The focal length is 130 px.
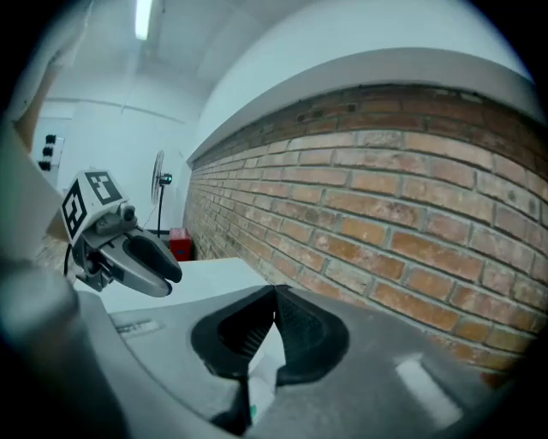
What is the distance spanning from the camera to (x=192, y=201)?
1.610m

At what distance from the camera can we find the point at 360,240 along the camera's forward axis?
0.269 m

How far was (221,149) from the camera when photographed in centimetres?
99.8

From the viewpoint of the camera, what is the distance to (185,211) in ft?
6.614

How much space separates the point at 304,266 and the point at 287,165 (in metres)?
0.348

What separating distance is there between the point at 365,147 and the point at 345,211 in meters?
0.176

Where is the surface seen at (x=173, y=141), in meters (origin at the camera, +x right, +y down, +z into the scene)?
(-1.865, -1.419, 1.769)

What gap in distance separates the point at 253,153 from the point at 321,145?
38.2 centimetres

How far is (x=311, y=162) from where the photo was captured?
14.95 inches

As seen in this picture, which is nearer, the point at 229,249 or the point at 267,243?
the point at 267,243

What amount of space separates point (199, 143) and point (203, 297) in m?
1.454

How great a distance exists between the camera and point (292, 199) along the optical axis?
421 millimetres

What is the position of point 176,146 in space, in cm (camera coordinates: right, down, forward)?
(-181.5, -135.0, 183.2)

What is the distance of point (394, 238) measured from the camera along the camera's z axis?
0.711 ft

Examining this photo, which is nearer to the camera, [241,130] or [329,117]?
[329,117]

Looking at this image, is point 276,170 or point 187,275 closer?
point 187,275

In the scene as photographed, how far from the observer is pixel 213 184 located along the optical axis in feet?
3.286

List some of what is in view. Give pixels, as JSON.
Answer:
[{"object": "pack", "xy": [259, 379]}]
